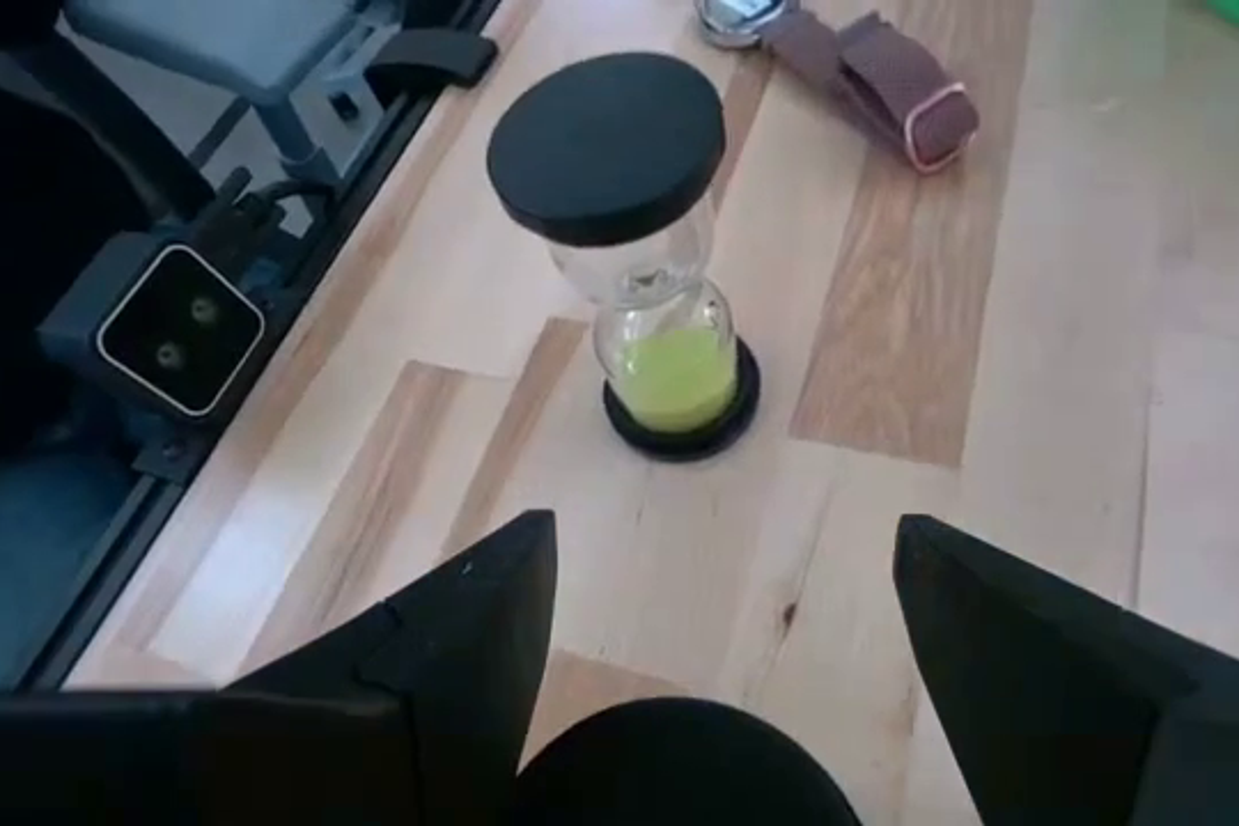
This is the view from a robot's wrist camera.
(1) What would you say the width of the black top cap is? [centimetres] Round it. Digits only.
Solution: 4
(2) i need the depth for the brown strap
[centimetres] Round it. Digits only.
Solution: 25
(3) What distance separates the black top cap from the camera? [centimetres] Round it. Digits only.
Solution: 14
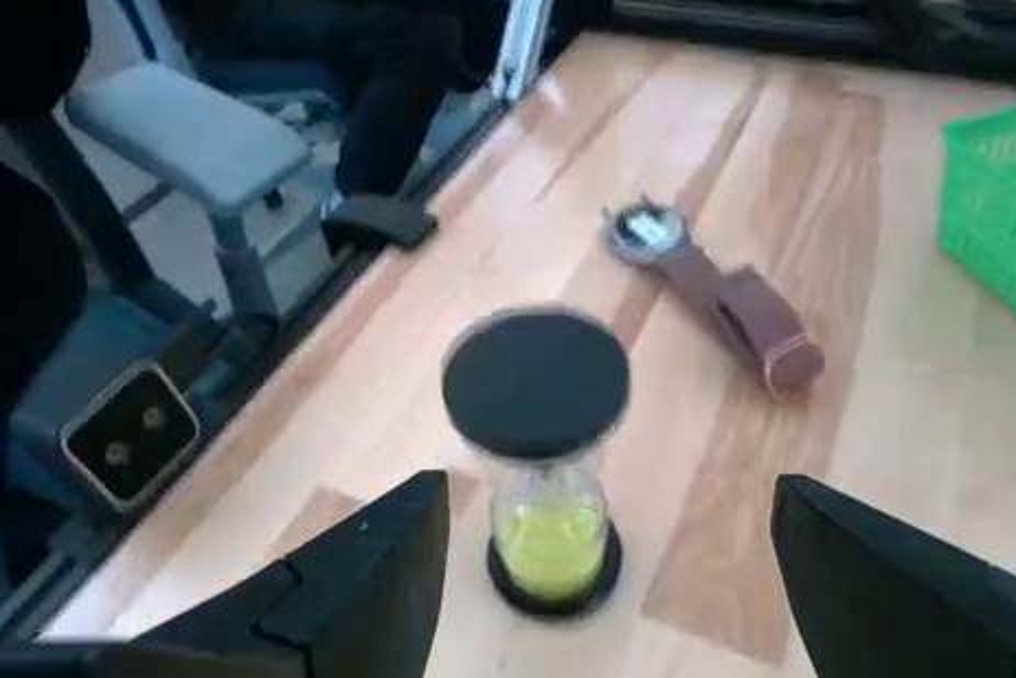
(4) What would you say the width of the brown strap near 731,299 is? [centimetres] Round it. Digits only.
Solution: 3
(5) i need the depth for the brown strap near 731,299
[centimetres] Round it. Digits only.
Solution: 29
(6) What distance separates the black top cap near 536,367 from the camera? [centimetres] Round it. Digits only.
Solution: 18
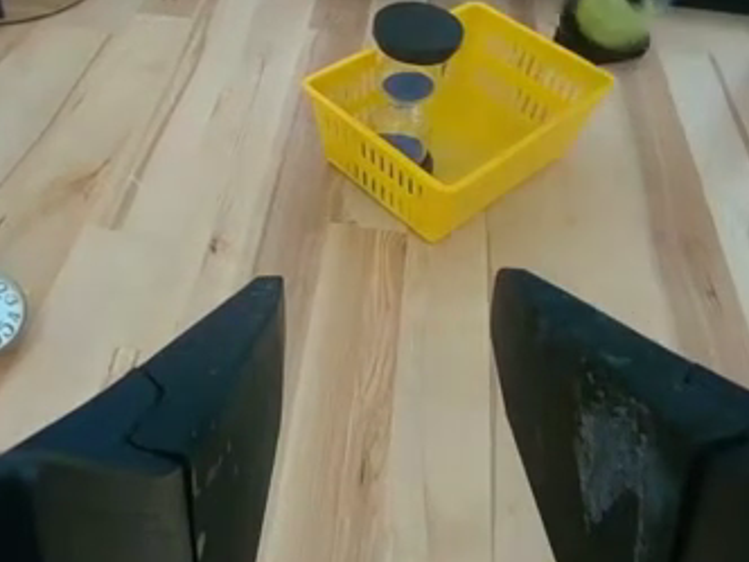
(7) What would you say the width of the black cap near 418,30 is? [centimetres] Round it. Digits only.
Solution: 4
(8) i need the depth for the yellow basket
[centimetres] Round it. Digits only.
Solution: 47
(9) What distance separates the black cap near 418,30 from the camera? [centimetres] Round it. Digits only.
Solution: 37
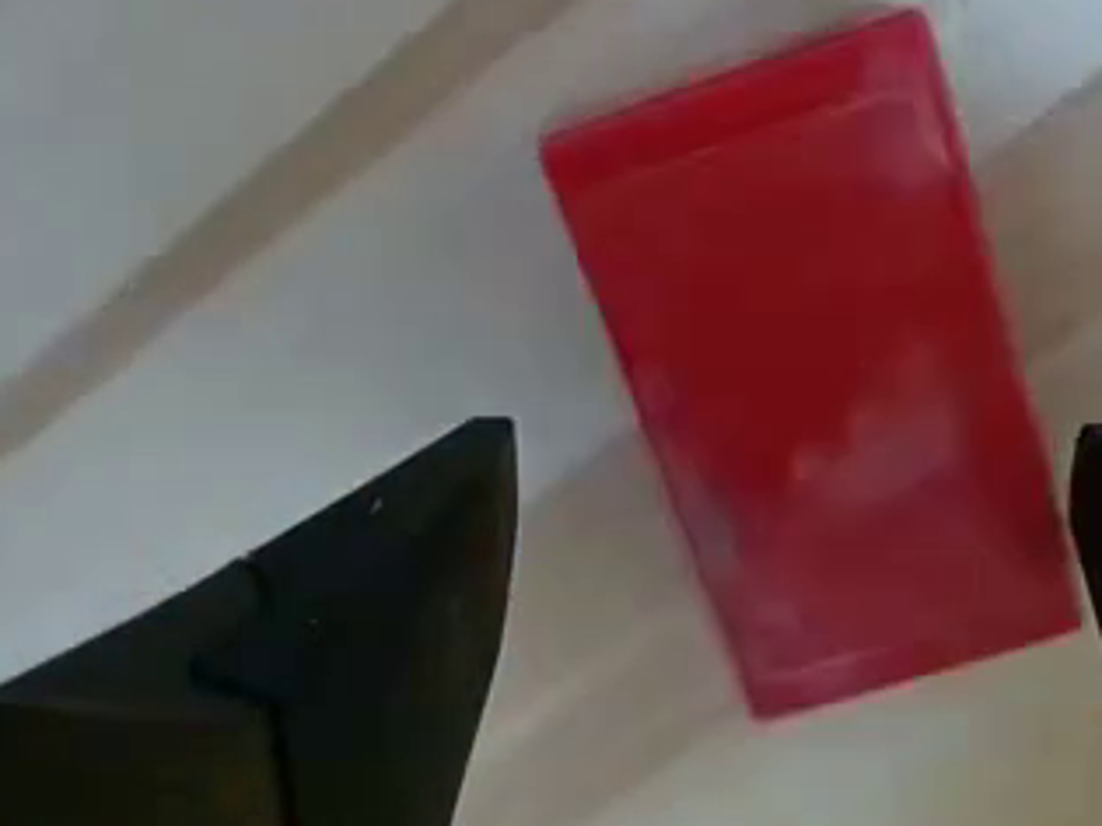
(10) What would you say the width of the red block is? [centimetres] Round it. Digits only.
Solution: 3
(11) i need the depth for the red block
[centimetres] Round it. Digits only.
Solution: 10
